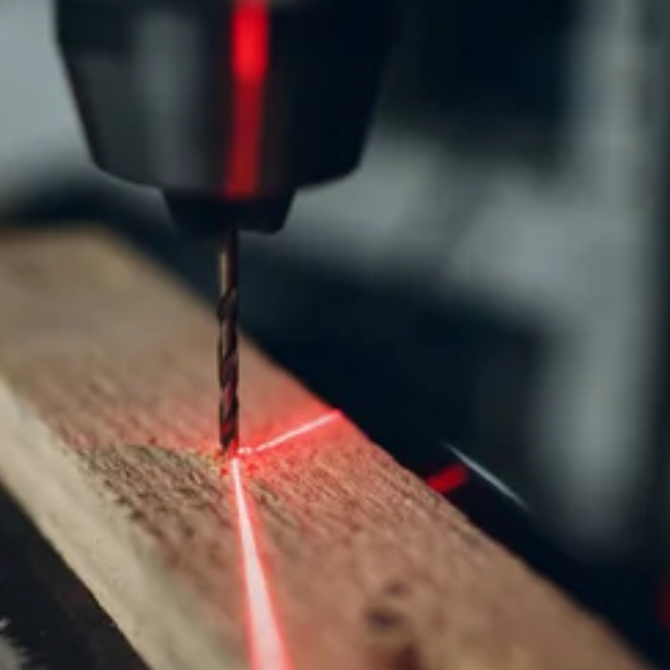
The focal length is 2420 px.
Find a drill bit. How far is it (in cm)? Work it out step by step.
Location: (229, 344)
Edge pixels: (226, 459), (229, 229)
Size in pixels = sqrt((229 - 226)**2 + (459 - 229)**2) = 230 px
Physical size ~ 3.2 cm
Depth = focal length * physical size / size in pixels = 2420 * 3.2 / 230 = 33.7 cm
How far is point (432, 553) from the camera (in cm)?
31.4
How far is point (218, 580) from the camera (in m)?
0.308
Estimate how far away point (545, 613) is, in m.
0.297
